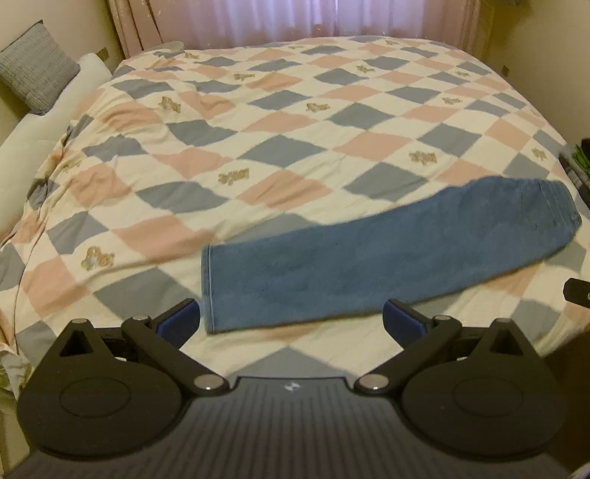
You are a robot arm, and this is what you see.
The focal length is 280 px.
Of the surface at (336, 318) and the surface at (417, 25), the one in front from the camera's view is the surface at (336, 318).
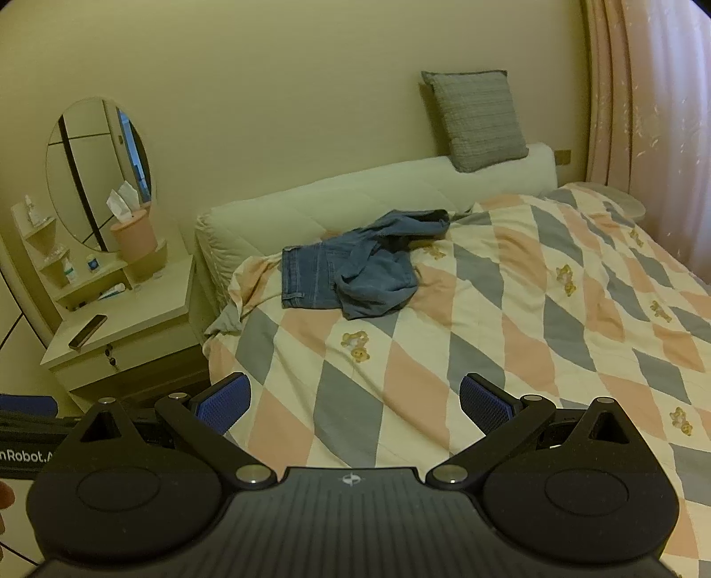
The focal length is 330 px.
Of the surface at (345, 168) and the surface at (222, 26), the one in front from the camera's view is the surface at (222, 26).
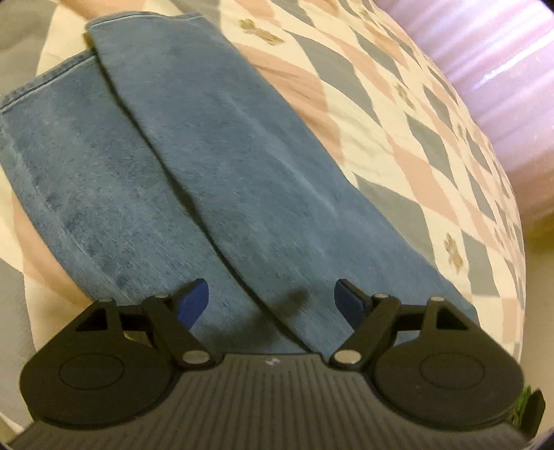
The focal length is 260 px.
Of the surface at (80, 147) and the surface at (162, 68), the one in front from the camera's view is the surface at (80, 147).
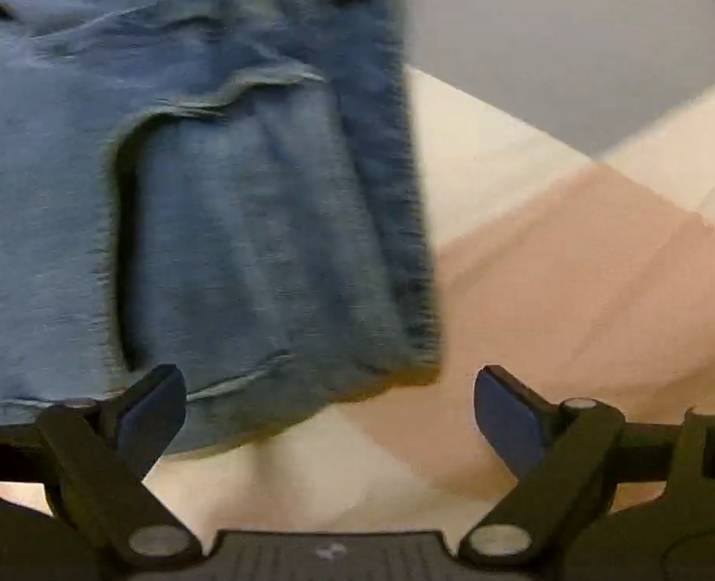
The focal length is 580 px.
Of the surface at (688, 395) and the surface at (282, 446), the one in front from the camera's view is the surface at (688, 395).
